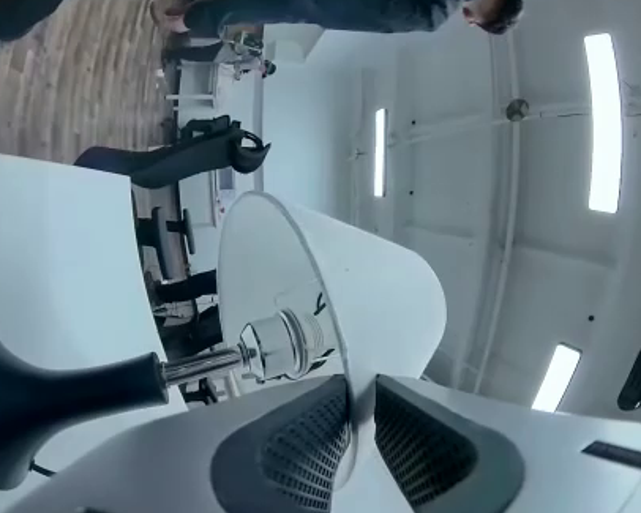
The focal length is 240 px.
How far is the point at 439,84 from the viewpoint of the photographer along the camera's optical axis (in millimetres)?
2575

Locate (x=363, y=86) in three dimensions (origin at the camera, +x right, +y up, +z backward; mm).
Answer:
(684, 3045, -3667)

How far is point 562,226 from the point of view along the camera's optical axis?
157.6cm

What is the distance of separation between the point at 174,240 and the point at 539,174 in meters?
4.649

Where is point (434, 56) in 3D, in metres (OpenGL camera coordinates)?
(1.504, 2.861, -2.522)

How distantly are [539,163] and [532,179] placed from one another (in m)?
0.175

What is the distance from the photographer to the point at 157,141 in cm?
274.3

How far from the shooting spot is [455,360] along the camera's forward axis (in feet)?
8.895

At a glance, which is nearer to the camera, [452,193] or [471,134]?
[471,134]

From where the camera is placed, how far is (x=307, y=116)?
384.2cm

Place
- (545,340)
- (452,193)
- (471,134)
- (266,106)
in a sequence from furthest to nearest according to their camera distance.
(266,106), (452,193), (471,134), (545,340)

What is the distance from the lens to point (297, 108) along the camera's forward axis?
3763mm

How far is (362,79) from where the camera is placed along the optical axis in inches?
143.76

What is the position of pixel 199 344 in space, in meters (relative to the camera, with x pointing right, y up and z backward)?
(-0.656, -0.468, -1.204)

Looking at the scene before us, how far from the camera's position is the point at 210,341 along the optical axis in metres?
1.198

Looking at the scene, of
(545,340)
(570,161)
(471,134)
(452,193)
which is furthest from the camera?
(452,193)

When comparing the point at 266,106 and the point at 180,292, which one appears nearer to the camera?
the point at 180,292

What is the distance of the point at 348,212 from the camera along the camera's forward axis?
14.681ft

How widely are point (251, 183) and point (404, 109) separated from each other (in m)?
2.726

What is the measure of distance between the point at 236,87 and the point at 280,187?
1838mm

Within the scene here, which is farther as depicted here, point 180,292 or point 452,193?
point 452,193

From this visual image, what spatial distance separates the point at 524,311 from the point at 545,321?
25.0cm

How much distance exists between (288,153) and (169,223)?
3151 millimetres
